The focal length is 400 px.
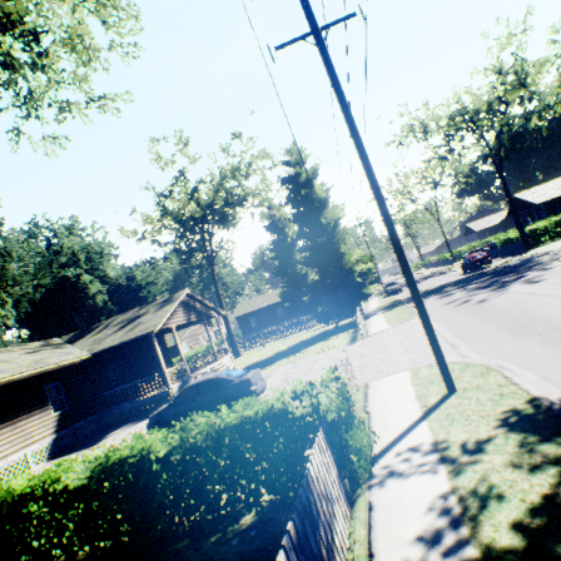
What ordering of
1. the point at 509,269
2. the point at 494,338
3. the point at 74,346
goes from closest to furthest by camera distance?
1. the point at 494,338
2. the point at 74,346
3. the point at 509,269

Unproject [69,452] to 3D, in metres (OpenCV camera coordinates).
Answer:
(-10.51, 8.63, 20.81)

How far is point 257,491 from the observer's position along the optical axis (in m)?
6.43

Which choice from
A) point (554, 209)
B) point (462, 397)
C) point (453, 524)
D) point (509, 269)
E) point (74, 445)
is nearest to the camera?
point (453, 524)

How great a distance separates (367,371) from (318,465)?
9398 millimetres

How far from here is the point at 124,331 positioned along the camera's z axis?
2521cm

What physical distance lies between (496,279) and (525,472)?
79.3ft

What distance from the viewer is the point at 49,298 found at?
54.2m

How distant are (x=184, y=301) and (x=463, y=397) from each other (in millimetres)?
23367

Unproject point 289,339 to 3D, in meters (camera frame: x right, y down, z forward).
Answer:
(1.02, 5.82, 39.25)

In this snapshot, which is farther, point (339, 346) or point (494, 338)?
point (339, 346)

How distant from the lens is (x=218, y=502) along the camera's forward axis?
6.44 m

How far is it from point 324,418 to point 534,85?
39.1 meters

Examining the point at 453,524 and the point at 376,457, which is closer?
the point at 453,524

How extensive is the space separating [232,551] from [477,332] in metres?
10.9

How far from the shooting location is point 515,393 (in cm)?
732

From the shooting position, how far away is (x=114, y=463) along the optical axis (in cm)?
696

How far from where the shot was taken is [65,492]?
7143 millimetres

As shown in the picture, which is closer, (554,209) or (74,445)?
(74,445)

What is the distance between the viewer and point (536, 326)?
37.9 feet

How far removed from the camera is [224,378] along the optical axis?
15.5 m

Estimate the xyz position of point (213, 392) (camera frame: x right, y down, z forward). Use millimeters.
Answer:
(-2504, 4266, 15448)

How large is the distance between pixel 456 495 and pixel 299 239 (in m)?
29.9
